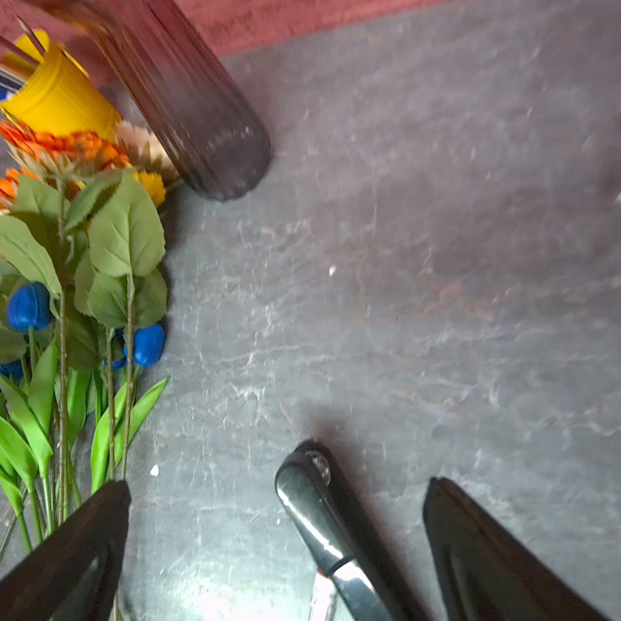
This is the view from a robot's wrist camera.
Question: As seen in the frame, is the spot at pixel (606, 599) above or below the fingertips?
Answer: In the frame, the spot at pixel (606, 599) is below the fingertips.

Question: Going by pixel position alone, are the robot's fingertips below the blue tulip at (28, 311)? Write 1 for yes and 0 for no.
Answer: 1.

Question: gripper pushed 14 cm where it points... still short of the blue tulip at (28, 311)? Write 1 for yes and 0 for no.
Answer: 1

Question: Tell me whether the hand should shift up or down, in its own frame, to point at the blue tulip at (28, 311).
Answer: Go down.

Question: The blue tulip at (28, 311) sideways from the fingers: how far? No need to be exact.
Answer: 23 cm left, approximately.

